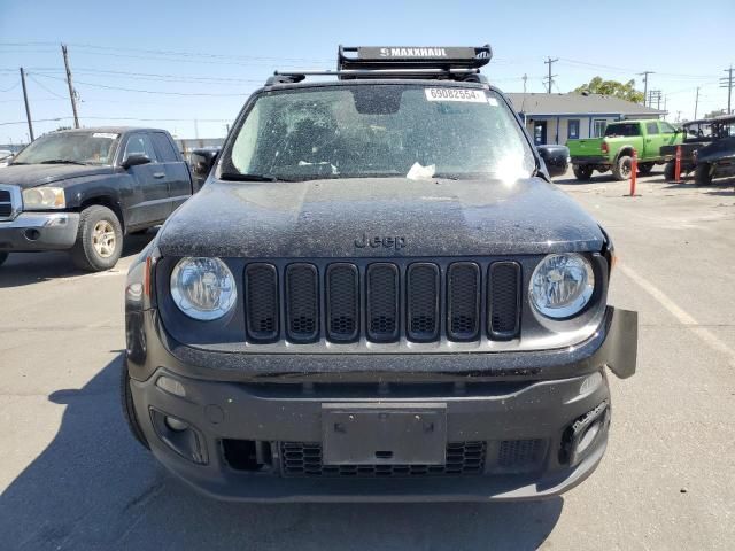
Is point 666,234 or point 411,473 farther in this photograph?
point 666,234

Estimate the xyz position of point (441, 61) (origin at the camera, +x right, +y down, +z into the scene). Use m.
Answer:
(0.62, -1.78, 5.12)

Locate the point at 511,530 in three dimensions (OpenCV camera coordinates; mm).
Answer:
(610, 1082, 2605)

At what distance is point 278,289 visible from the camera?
2.21m

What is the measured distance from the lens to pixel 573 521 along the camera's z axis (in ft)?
8.73

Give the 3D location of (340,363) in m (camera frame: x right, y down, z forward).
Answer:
(-0.09, 0.31, 2.14)

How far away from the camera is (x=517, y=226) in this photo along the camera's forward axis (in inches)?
90.0

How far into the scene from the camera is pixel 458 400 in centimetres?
212

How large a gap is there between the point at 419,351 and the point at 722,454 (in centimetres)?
206

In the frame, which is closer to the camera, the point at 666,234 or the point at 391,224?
the point at 391,224

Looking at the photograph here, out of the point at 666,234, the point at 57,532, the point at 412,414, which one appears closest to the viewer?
the point at 412,414

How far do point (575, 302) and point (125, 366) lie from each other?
197cm

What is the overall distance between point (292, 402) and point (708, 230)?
10670 mm

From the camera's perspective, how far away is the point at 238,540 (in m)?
2.56

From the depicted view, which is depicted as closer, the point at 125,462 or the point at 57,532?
the point at 57,532

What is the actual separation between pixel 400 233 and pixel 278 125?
1.67 metres

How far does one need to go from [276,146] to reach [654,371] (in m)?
3.03

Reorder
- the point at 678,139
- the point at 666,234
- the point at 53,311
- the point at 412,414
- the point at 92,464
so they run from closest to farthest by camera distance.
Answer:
the point at 412,414, the point at 92,464, the point at 53,311, the point at 666,234, the point at 678,139

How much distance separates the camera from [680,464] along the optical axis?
311 cm

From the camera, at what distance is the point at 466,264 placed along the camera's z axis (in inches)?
86.4

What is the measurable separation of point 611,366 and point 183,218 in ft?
5.88

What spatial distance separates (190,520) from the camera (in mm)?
2695

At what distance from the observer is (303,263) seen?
2191mm
